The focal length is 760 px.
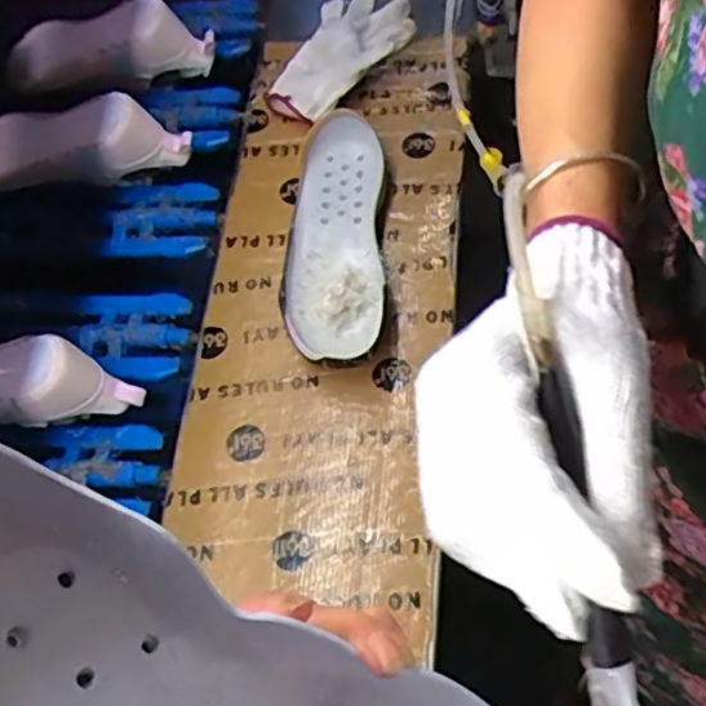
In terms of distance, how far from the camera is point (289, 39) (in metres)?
0.827

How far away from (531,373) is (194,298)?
0.563m

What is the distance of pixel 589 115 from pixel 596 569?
0.213 meters

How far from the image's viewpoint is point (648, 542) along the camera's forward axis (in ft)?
0.802

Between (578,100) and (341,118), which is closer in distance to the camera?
(578,100)

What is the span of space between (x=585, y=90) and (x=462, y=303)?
0.360 metres

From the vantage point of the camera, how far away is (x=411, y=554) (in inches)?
23.97

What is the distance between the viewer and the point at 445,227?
731 mm

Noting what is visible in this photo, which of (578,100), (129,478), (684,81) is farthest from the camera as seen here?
(129,478)

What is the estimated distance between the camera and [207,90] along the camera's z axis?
84.5 centimetres

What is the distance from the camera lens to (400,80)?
0.797 meters

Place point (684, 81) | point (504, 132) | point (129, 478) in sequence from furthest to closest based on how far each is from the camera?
point (504, 132)
point (129, 478)
point (684, 81)

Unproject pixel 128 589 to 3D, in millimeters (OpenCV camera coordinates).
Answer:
(-60, 64, 210)

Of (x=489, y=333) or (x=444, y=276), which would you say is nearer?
(x=489, y=333)

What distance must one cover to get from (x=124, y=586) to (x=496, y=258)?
0.562 m

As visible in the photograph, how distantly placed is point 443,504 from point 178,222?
1.961 ft

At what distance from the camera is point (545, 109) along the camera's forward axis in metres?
0.357

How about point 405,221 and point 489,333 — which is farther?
point 405,221

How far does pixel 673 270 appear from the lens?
348 millimetres

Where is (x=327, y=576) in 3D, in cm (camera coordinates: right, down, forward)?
(-2.0, 17.8, 60.9)

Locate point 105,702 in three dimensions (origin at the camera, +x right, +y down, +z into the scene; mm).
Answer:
(-62, 88, 195)

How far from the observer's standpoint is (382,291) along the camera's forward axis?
0.672m
